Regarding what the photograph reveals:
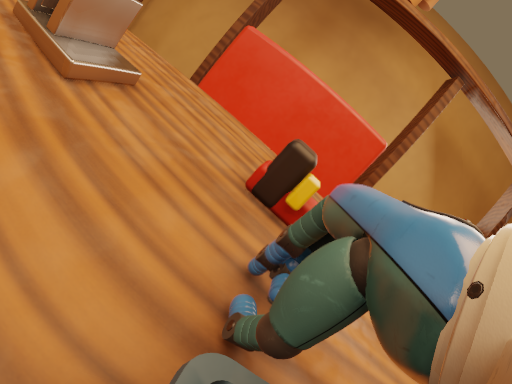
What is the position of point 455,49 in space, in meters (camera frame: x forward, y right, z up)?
(0.985, 1.071, 0.765)

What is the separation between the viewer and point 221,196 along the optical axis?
0.825 ft

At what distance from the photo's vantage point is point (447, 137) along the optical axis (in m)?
1.75

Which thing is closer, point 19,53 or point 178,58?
point 19,53

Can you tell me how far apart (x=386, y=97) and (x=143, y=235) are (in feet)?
7.00

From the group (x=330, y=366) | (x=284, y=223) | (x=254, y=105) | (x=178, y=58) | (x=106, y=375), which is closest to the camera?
(x=106, y=375)

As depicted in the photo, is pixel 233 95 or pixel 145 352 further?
pixel 233 95

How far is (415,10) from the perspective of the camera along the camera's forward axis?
3.237ft

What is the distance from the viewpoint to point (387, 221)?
0.08 m

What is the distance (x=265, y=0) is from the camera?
4.020ft

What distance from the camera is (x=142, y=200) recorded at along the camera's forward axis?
0.17 meters

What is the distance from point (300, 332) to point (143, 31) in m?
2.84

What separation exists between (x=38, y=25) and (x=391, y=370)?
0.55 metres

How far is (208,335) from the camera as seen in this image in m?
0.12

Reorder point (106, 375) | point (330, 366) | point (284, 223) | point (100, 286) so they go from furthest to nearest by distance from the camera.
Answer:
point (284, 223) → point (330, 366) → point (100, 286) → point (106, 375)

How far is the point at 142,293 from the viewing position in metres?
0.12

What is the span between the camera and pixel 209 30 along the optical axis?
1.99 meters

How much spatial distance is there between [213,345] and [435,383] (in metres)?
0.11

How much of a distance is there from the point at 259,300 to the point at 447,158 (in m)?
2.30

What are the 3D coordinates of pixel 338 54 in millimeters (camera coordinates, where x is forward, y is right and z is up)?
(1813, 648, 1080)

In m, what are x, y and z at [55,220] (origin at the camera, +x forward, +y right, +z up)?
(0.106, -0.101, -0.014)

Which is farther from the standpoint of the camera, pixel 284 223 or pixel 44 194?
pixel 284 223

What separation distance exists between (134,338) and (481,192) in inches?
104.97
